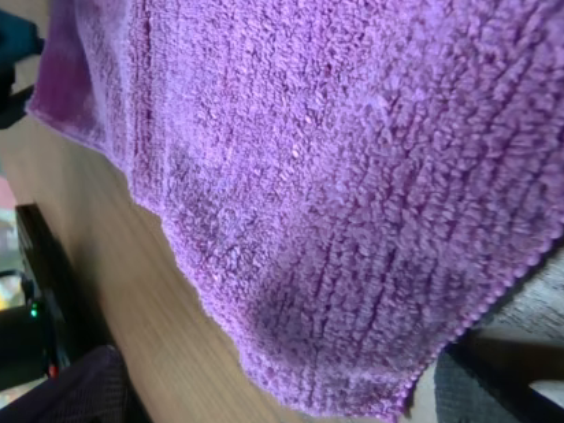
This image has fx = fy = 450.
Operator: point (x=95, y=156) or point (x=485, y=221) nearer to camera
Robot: Point (x=485, y=221).
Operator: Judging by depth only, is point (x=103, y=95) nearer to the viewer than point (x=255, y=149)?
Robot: Nope.
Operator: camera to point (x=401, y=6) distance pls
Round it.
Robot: 0.09 meters.
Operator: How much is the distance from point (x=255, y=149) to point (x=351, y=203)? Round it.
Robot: 0.04 meters.
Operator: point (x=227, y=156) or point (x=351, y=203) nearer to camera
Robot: Point (x=351, y=203).
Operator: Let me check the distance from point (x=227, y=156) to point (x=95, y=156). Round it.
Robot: 0.16 meters.
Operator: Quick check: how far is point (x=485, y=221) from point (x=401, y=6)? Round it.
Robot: 0.04 meters.
